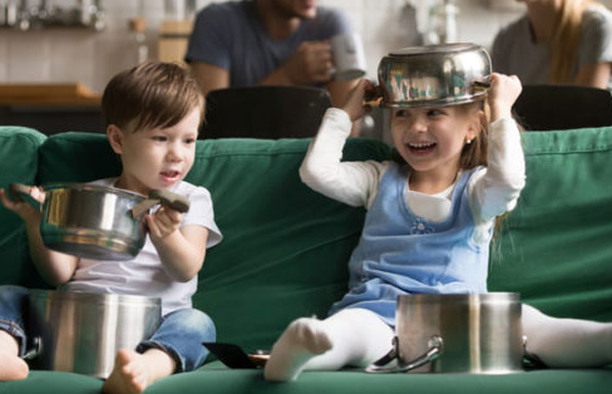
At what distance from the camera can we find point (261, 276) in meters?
2.04

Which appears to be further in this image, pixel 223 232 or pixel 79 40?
pixel 79 40

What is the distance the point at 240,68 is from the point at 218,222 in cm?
124

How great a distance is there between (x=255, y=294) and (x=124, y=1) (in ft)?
11.9

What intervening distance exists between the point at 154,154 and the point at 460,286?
0.64m

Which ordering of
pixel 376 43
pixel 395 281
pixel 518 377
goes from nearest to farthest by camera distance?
1. pixel 518 377
2. pixel 395 281
3. pixel 376 43

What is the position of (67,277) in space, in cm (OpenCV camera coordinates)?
(-47, 16, 196)

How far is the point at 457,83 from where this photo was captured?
1747 millimetres

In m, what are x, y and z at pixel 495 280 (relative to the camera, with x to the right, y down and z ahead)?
(0.37, 0.16, 1.94)

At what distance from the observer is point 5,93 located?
454cm

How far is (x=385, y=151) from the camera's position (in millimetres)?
2116

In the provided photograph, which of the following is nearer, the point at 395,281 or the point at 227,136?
the point at 395,281

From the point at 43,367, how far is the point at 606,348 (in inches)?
36.8

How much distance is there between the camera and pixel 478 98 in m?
1.78

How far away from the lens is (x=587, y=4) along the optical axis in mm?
3054

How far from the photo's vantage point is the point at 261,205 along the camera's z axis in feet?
6.80

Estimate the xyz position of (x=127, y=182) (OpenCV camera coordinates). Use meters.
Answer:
(-0.37, -0.03, 2.03)

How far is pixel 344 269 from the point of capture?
6.63 feet

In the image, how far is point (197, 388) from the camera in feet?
4.79

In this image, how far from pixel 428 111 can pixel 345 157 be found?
270mm

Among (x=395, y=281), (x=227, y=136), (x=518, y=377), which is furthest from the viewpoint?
(x=227, y=136)

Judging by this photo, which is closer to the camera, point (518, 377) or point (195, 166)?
point (518, 377)

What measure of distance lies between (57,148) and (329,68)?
1016 millimetres
